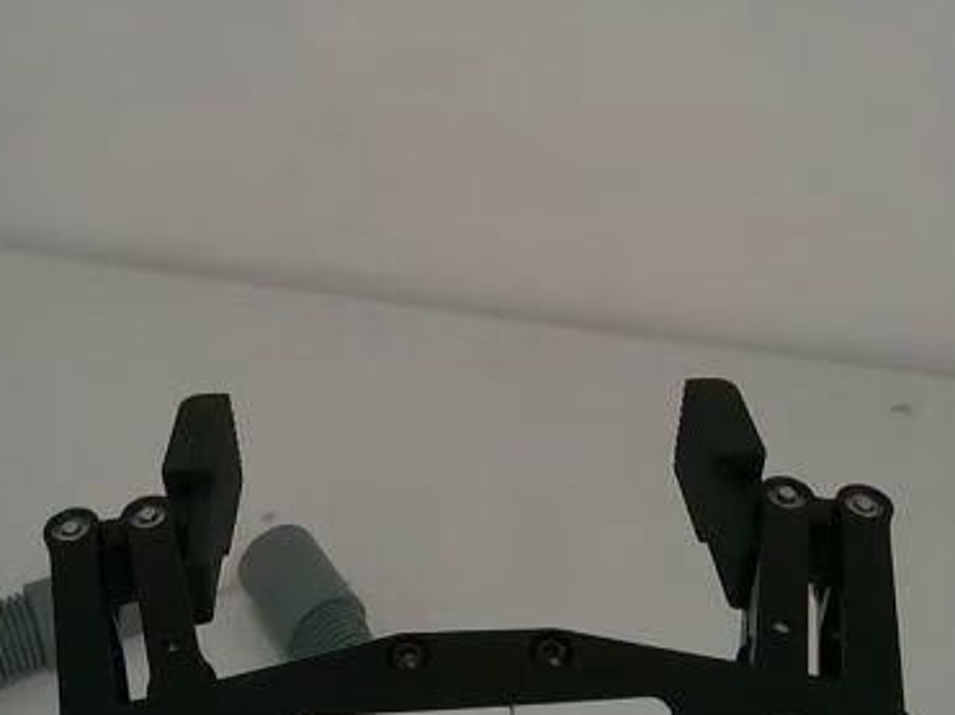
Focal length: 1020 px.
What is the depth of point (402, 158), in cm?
44.8
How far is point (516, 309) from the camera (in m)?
0.47
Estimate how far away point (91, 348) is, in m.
0.43
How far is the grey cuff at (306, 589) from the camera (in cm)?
31.8
